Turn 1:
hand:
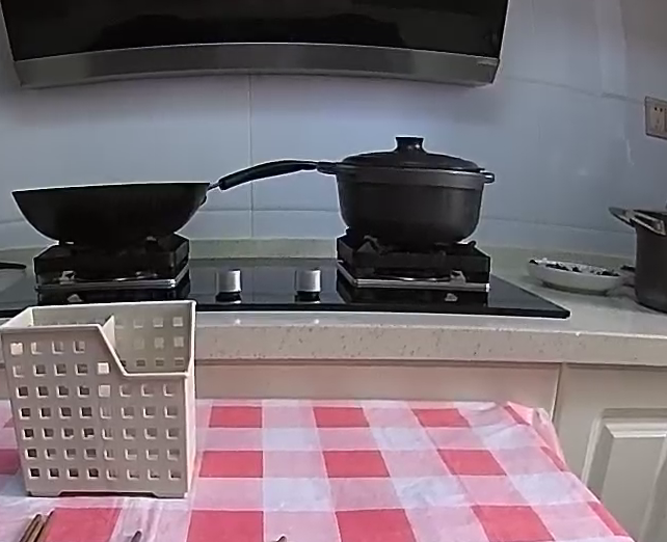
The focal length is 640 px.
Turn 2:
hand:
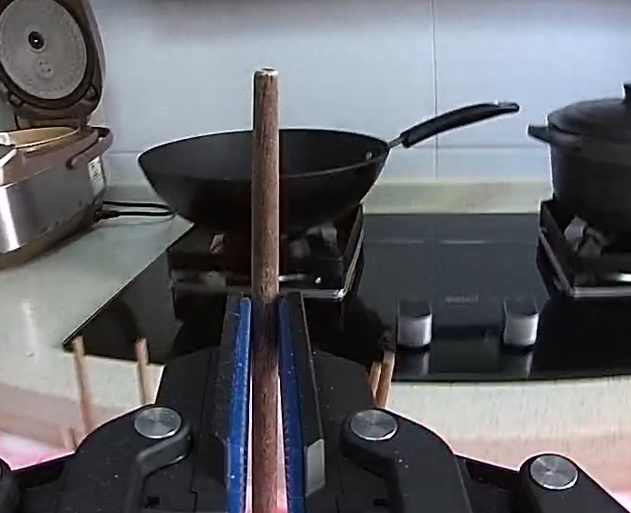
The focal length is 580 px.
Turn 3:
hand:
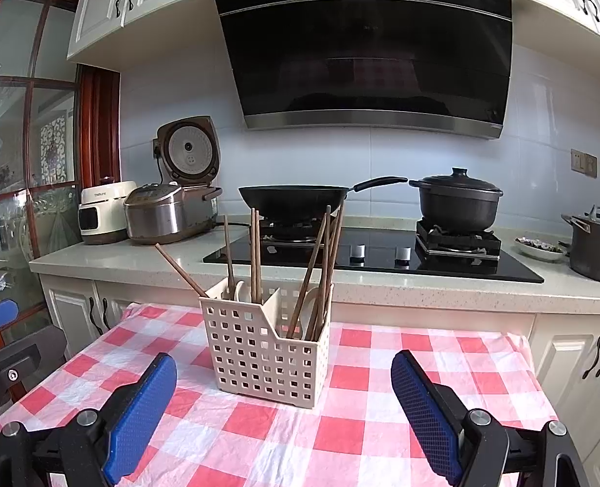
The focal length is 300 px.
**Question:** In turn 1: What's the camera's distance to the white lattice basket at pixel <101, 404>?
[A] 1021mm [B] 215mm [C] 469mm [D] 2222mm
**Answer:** C

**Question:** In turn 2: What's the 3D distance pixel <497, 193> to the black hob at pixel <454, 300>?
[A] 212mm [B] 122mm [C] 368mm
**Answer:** C

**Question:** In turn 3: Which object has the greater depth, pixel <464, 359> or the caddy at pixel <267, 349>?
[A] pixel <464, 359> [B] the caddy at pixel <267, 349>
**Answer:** A

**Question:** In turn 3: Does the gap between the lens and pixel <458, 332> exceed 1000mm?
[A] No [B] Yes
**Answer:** A

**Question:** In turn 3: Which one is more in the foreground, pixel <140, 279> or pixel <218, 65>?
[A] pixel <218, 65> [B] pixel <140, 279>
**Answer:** B

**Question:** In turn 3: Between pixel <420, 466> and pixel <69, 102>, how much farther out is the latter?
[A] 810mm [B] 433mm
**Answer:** A

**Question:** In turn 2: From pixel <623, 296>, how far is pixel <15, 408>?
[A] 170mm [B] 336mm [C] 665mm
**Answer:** C

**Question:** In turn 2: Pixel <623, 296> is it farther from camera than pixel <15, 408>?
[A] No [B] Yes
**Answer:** B

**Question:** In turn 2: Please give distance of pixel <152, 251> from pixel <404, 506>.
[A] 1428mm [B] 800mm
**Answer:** B

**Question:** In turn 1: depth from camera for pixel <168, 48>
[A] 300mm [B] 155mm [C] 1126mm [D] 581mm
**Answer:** C

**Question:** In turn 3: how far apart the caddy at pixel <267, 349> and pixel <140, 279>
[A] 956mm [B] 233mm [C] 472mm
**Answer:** C

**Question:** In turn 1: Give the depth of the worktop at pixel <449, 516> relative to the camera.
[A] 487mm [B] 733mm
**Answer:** A

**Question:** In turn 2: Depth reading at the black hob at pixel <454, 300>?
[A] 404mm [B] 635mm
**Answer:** B

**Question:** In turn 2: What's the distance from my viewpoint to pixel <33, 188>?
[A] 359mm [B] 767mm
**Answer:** B

